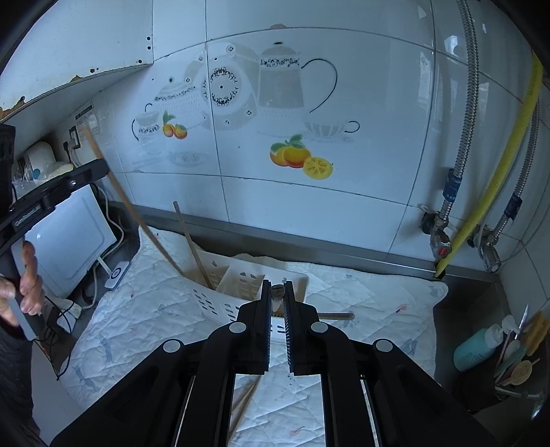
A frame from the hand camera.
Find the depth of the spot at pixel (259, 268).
Approx. 12.6 inches.
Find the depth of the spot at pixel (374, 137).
Approx. 9.8 inches.
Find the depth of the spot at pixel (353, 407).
Approx. 1.5 inches.
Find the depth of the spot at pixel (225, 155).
Approx. 13.6 inches.
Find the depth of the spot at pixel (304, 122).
Approx. 10.6 inches.
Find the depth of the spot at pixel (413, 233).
Approx. 12.5 inches.
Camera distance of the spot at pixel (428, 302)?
Approx. 13.9 inches.
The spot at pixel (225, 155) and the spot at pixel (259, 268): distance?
Approx. 7.9 inches.
